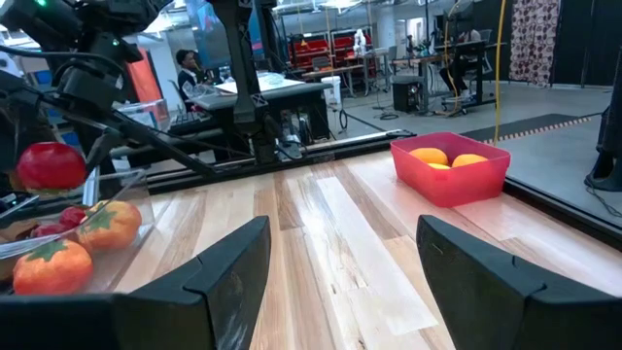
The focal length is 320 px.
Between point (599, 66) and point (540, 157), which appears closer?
point (540, 157)

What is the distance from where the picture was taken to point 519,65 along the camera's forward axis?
5205 millimetres

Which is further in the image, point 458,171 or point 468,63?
point 468,63

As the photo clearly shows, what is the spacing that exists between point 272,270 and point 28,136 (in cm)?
34.8

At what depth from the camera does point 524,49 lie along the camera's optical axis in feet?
16.601

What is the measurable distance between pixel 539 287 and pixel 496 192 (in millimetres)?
486

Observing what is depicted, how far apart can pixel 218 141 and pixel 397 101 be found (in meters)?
4.382

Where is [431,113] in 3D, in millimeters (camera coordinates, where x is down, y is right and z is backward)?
(-984, 1694, -4661)

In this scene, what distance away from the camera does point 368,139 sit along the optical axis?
837mm

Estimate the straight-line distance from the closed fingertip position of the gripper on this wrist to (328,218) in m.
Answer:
0.399

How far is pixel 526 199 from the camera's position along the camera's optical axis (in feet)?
1.508

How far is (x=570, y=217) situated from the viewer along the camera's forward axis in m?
0.395

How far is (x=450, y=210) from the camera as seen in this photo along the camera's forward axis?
0.474m

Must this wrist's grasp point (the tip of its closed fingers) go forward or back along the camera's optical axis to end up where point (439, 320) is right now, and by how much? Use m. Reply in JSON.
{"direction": "forward", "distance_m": 0.184}

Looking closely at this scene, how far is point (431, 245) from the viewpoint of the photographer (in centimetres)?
9.5

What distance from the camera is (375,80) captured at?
535.2 cm

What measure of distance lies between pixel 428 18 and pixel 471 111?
1537 mm

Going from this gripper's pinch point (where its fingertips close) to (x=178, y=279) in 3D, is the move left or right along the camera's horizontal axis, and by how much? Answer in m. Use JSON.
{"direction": "left", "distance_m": 0.039}

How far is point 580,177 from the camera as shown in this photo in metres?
2.303

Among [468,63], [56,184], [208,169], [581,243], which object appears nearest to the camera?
[581,243]

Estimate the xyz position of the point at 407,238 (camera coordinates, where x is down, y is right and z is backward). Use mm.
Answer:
(79, 122, -422)

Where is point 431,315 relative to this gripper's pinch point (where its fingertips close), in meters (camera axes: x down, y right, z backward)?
(0.110, 0.099, -0.190)

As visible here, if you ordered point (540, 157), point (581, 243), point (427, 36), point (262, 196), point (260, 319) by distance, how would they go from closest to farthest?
1. point (260, 319)
2. point (581, 243)
3. point (262, 196)
4. point (540, 157)
5. point (427, 36)

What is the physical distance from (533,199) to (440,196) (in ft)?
0.411

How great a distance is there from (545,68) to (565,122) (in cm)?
192.3

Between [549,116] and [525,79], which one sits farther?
[525,79]

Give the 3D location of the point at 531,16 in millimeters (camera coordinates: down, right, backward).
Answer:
(-2532, 3316, -4828)
